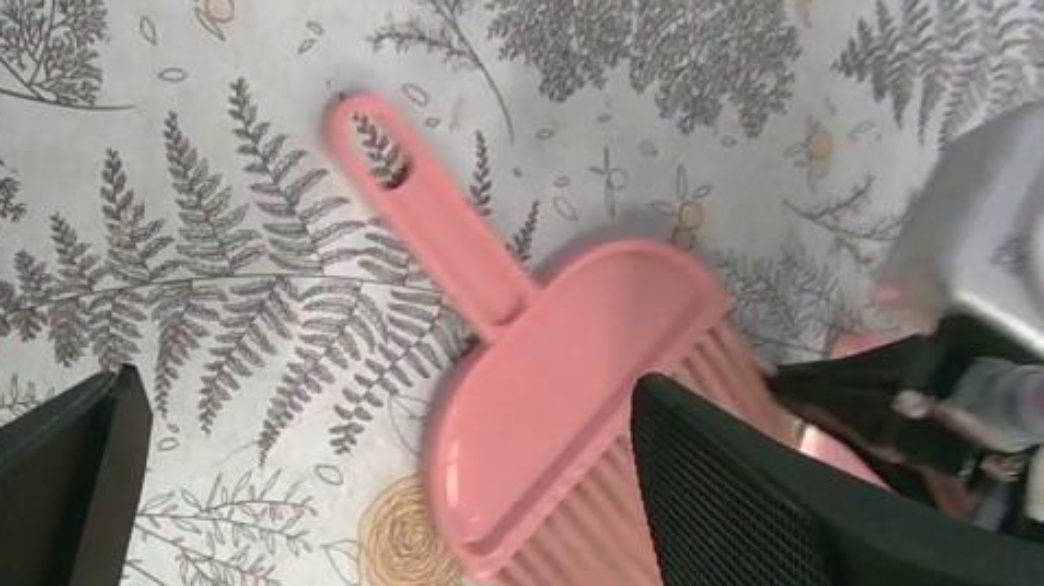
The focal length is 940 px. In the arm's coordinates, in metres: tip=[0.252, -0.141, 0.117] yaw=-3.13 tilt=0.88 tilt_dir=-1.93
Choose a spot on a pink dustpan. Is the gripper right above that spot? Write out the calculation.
Pink dustpan: at (530, 469)
Spot straight below the gripper: (219, 310)
Offset right in the picture ≈ 0.093 m
Offset up in the picture ≈ -0.051 m
Picture right, in the arm's axes = (cos(yaw), sin(yaw)) = (cos(-3.13), sin(-3.13)) = (-1.000, -0.012)
Picture up, in the arm's axes = (-sin(yaw), cos(yaw)) = (0.012, -1.000)
Move = offset right * picture right + offset up * picture up = 0.093 * (-1.000, -0.012) + (-0.051) * (0.012, -1.000) = (-0.094, 0.050) m
New position = tip + move = (0.252, -0.141) + (-0.094, 0.050) = (0.158, -0.091) m
Length of the move = sqrt((-0.094)^2 + 0.050^2) = 0.106 m
Lined up (within 0.02 m)? 0.106 >= 0.02, so no
